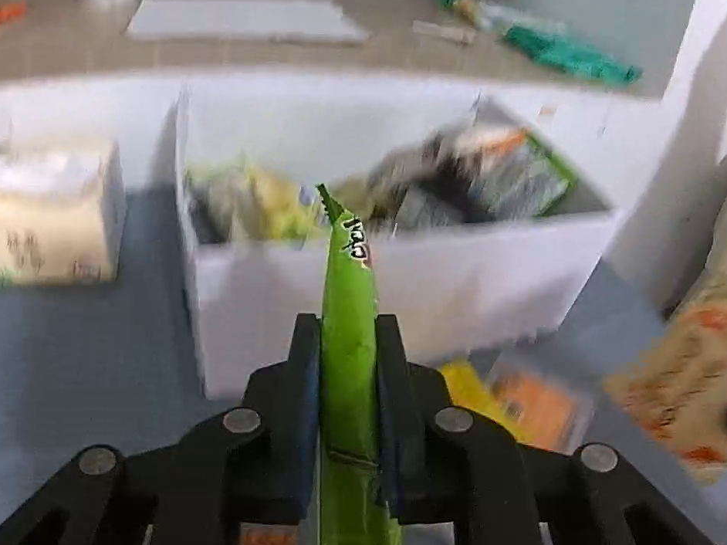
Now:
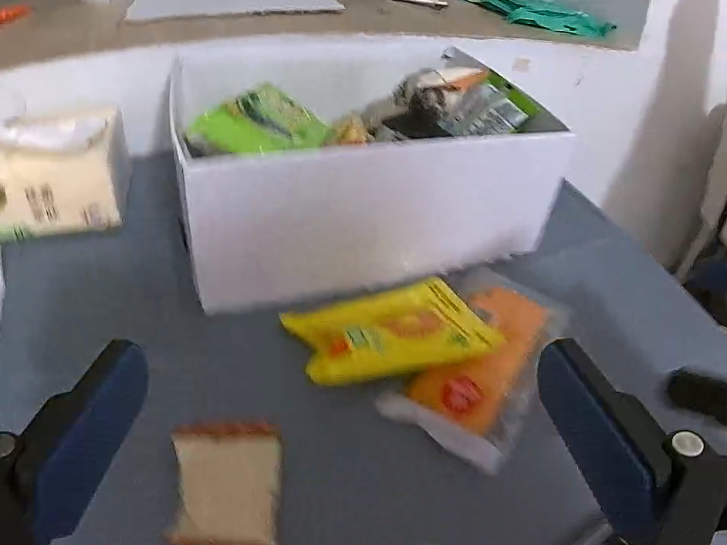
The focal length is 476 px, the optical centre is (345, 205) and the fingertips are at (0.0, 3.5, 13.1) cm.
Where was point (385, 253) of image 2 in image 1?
[412, 340]
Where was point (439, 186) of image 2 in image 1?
[480, 276]
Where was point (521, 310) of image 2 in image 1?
[547, 399]
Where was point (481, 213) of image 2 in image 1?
[515, 295]
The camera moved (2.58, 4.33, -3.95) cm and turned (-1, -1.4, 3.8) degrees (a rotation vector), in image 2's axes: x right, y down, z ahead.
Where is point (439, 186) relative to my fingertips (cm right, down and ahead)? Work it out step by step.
Match in image 1: (480, 276)
Lens distortion: small
With the camera's turn undone = (480, 276) rotated by (1, 1.4, -3.8) degrees = (496, 259)
Parallax in y = 259 - 186 = 73 px
Pixels from centre = 259 - 205 = 54 px
Depth = (focal length × move down - pixels from centre × move ahead) / parallax = (476 × 4.33 - 54 × (-3.95)) / 73 = (2061.08 - (-213.3)) / 73 = 2274.38 / 73 = 31.2 cm
Right of the camera = (x - centre x) × depth / focal length = (439 - 345) × 31.2 / 476 = 6.2 cm
Down from the camera = (y - centre y) × depth / focal length = (186 - 205) × 31.2 / 476 = -1.2 cm
From the fingertips = (right, down, depth) - fingertips = (6.2, -1.2, 31.2) - (0.0, 3.5, 13.1) = (6.2, -4.7, 18.1) cm
Between the fingers? no
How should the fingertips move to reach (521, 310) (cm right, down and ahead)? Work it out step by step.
Match in image 1: (547, 399)
Lens distortion: too large to triangulate
Depth by eye ≈ 32.0 cm
Right of the camera ≈ 12.6 cm
Down from the camera ≈ 7.6 cm
From the fingertips = (right, down, depth) - fingertips = (12.6, 7.6, 32.0) - (0.0, 3.5, 13.1) = (12.6, 4.1, 18.9) cm
Between the fingers? no
